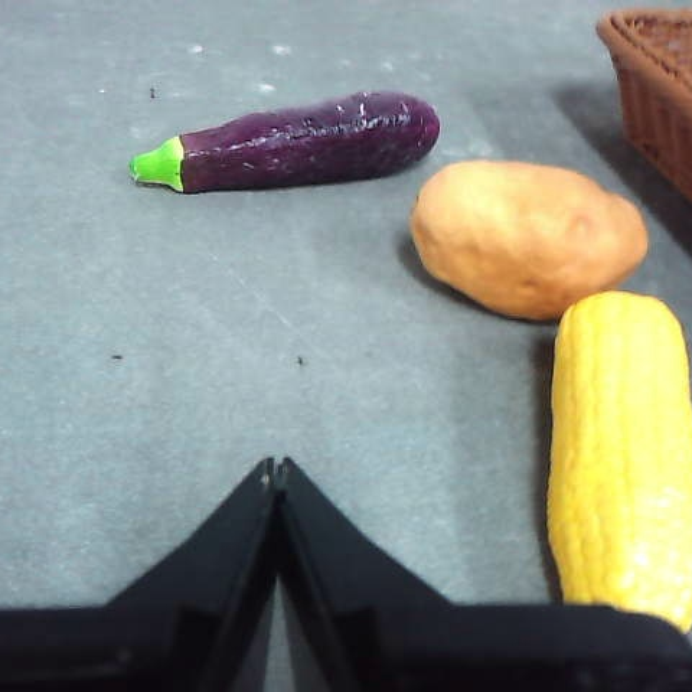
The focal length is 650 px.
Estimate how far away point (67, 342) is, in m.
0.265
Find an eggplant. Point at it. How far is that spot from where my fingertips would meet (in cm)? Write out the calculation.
Where the fingertips would meet: pixel (275, 479), depth ≈ 13.3 cm
Eggplant: pixel (294, 142), depth ≈ 34.1 cm
Forward = object depth - fingertip depth = 34.1 - 13.3 = 20.8 cm
Right of the fingertips ≈ 1.0 cm
Down from the fingertips ≈ -13.4 cm
Straight-line distance = sqrt(forward^2 + right^2 + down^2) = sqrt(20.8^2 + 1.0^2 + (-13.4)^2) = 24.8 cm
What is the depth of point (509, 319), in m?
0.288
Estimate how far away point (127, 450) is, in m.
0.228
